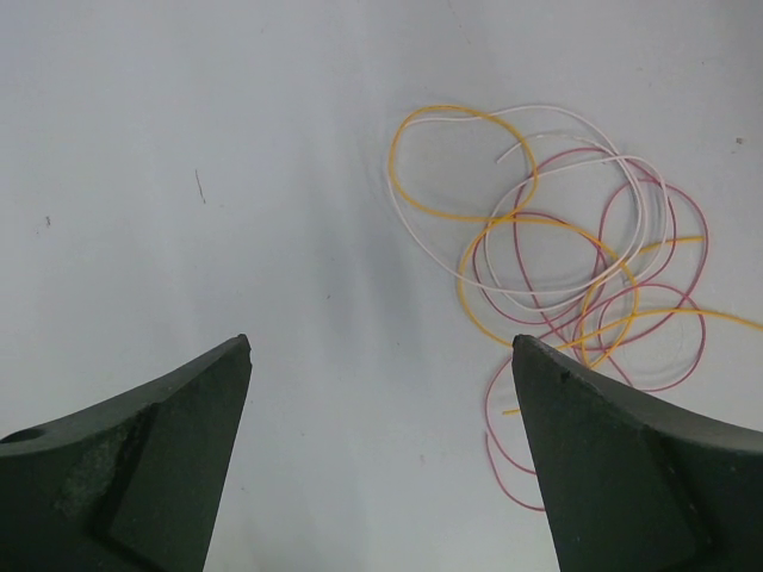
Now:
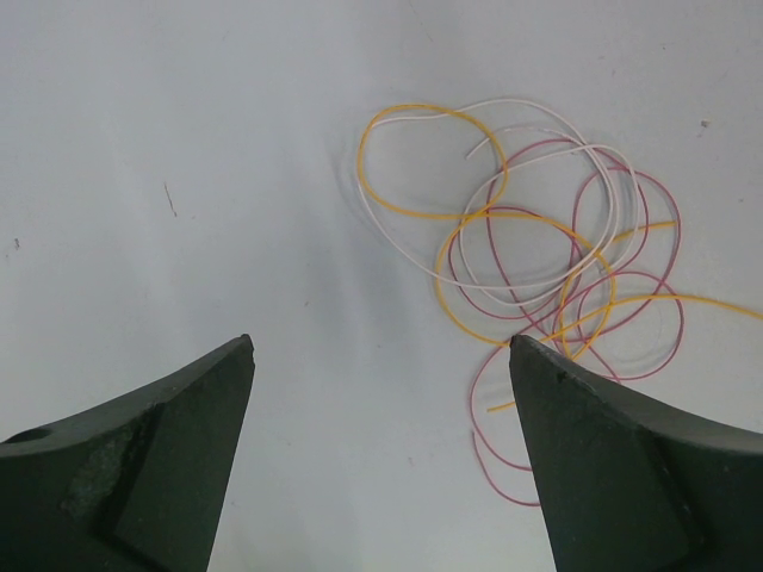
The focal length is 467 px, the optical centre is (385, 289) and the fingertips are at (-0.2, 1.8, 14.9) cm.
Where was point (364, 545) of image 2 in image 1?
[371, 540]
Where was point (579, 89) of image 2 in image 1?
[615, 100]
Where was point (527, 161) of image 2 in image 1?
[558, 168]
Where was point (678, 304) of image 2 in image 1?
[701, 319]
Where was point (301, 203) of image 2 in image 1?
[328, 198]
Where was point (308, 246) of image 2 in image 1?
[332, 240]
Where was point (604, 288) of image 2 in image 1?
[627, 299]
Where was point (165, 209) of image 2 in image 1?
[192, 196]
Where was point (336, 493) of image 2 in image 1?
[345, 488]
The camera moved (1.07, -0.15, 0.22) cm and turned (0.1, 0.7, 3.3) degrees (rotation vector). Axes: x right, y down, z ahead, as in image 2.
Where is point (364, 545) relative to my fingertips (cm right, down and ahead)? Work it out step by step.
Match in image 1: (371, 540)
Lens distortion: small
With the camera's turn undone = (371, 540) rotated by (-0.1, -0.7, -3.3) degrees = (380, 542)
Shift in x = 380 - 364 = 16 px
Pixels from centre = 380 - 385 = -5 px
Depth = (focal length * move right - pixels from centre * move ahead) / shift = (467 * 1.07 - (-5) * 0.22) / 16 = (499.69 - (-1.1)) / 16 = 500.79 / 16 = 31.3 cm
Right of the camera ~ -1.5 cm
Down from the camera ~ 17.3 cm
From the fingertips = (right, down, depth) - fingertips = (-1.5, 17.3, 31.3) - (-0.2, 1.8, 14.9) = (-1.3, 15.5, 16.4) cm
Would closing now pinch that exact spot? no
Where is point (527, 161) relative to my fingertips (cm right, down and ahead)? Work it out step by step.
Match in image 1: (558, 168)
Lens distortion: small
With the camera's turn undone = (558, 168) rotated by (-0.1, -0.7, -3.3) degrees = (544, 160)
Shift in x = 544 - 527 = 17 px
Pixels from centre = 544 - 385 = 159 px
Depth = (focal length * move right - pixels from centre * move ahead) / shift = (467 * 1.07 - 159 * 0.22) / 17 = (499.69 - 34.98) / 17 = 464.71 / 17 = 27.3 cm
Right of the camera = (x - centre x) * depth / focal length = (527 - 385) * 27.3 / 467 = 8.3 cm
Down from the camera = (y - centre y) * depth / focal length = (161 - 289) * 27.3 / 467 = -7.5 cm
From the fingertips = (right, down, depth) - fingertips = (8.3, -7.5, 27.3) - (-0.2, 1.8, 14.9) = (8.5, -9.3, 12.4) cm
Would closing now pinch that exact spot? no
